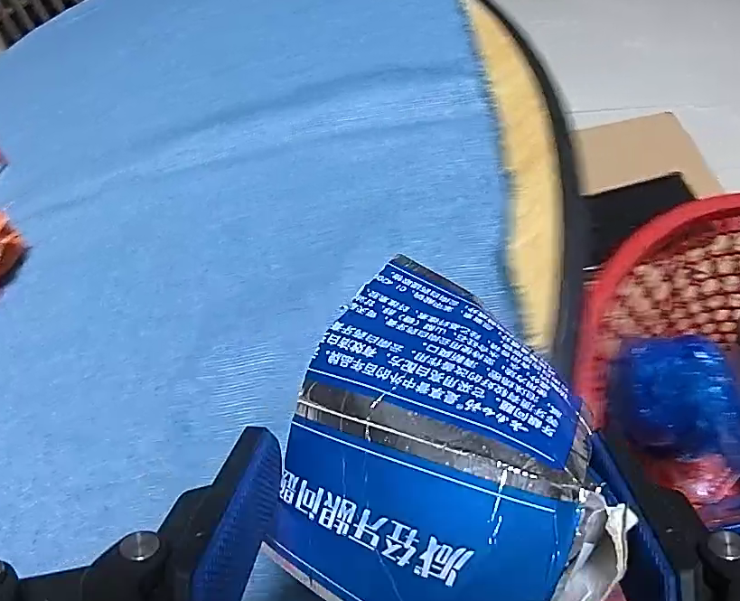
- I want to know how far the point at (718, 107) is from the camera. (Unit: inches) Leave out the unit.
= 40.7
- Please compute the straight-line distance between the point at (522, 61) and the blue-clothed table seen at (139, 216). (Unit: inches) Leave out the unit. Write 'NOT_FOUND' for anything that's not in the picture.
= 8.9
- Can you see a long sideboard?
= no
